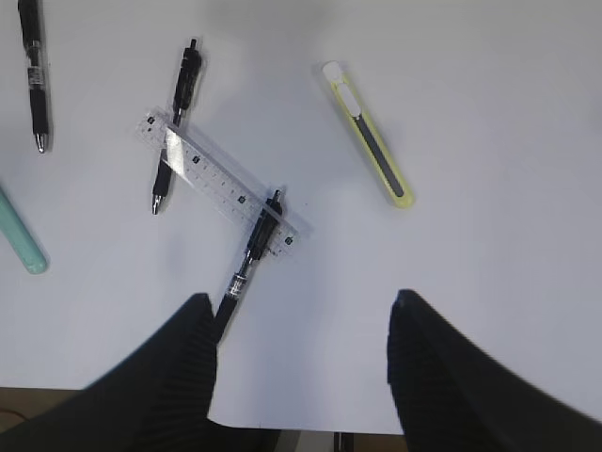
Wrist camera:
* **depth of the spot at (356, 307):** 36 centimetres
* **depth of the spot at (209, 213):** 38 centimetres
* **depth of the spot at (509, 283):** 35 centimetres
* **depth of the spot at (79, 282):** 39 centimetres
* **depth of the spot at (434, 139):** 36 centimetres
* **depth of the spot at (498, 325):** 35 centimetres
